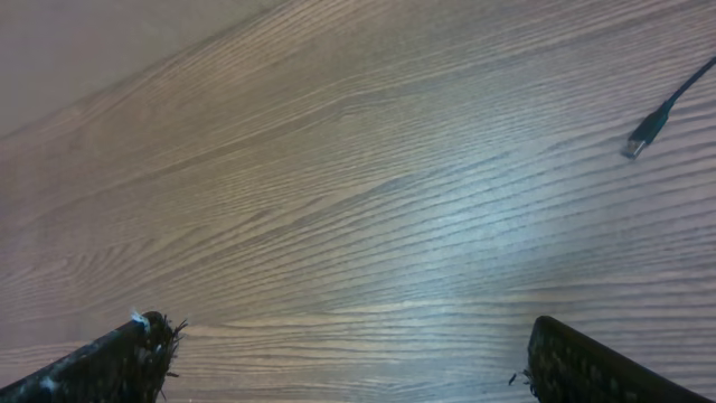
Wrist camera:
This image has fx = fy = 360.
(1) Estimate the distance between the camera and the surface at (x=479, y=307). No need to be exact.
Solution: 32 centimetres
(2) Estimate the distance between the camera and the surface at (x=157, y=209). No need to be exact.
Solution: 49 centimetres
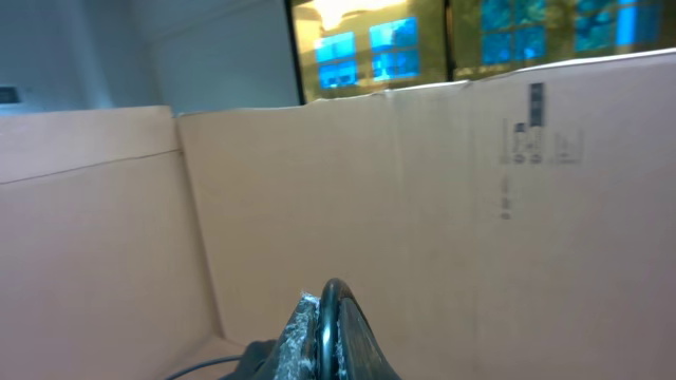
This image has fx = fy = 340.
(3) Estimate the distance between the camera and the surface at (x=549, y=26). No need to be exact.
Solution: 252 centimetres
(4) Estimate the distance between the camera and the surface at (x=436, y=120). No need to be exact.
Solution: 62 centimetres
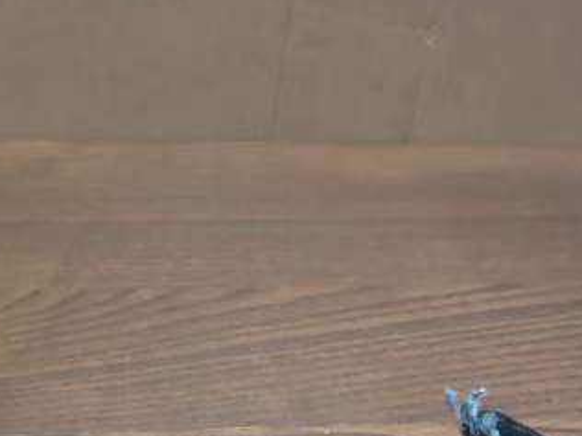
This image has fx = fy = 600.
(5) Estimate the distance between the camera and the surface at (x=2, y=45). No need to be exact.
Solution: 53 centimetres
(6) Estimate the distance between the camera and the surface at (x=371, y=183). No need to be exact.
Solution: 58 centimetres
